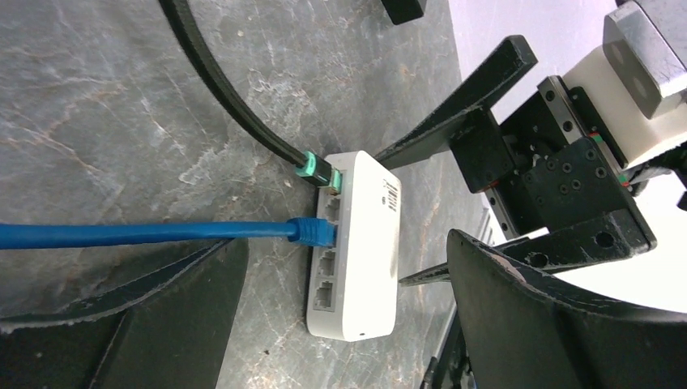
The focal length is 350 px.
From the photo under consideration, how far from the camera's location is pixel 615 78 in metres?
0.169

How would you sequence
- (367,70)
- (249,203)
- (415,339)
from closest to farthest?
(249,203) < (367,70) < (415,339)

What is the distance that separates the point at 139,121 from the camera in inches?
4.72

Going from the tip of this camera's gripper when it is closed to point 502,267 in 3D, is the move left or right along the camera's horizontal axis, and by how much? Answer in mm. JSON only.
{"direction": "right", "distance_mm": 46}

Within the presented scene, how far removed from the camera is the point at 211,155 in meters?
0.144

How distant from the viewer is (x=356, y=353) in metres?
0.228

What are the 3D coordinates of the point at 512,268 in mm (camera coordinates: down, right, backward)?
(21, 47, -100)

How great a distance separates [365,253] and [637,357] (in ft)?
0.492

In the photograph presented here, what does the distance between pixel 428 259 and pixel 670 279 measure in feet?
1.661

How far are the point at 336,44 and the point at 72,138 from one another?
0.175 metres

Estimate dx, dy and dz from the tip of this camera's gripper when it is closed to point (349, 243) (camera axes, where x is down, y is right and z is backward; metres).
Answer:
(0.007, 0.002, -0.035)

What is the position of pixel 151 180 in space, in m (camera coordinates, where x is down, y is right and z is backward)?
(-0.005, -0.069, -0.122)

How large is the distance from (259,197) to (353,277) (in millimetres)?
64

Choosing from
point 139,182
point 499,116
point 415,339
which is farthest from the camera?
point 499,116

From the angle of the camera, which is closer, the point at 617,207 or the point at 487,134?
the point at 617,207

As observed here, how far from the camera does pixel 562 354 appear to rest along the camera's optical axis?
0.068 meters

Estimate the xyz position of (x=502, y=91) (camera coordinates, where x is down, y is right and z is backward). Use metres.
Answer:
(-0.060, 0.089, -0.203)

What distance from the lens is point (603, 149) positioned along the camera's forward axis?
17.2cm

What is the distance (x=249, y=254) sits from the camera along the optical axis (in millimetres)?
157

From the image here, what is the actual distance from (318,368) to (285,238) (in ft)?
0.251

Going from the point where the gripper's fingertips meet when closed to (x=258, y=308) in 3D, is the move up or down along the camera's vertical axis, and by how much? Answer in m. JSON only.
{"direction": "down", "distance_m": 0.033}

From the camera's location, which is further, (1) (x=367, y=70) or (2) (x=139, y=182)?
(1) (x=367, y=70)

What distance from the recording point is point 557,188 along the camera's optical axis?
0.194 m

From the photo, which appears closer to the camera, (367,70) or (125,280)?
(125,280)

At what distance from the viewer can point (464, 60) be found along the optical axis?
1.899 ft

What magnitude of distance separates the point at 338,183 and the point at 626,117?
14.5cm

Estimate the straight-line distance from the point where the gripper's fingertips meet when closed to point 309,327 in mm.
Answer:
63
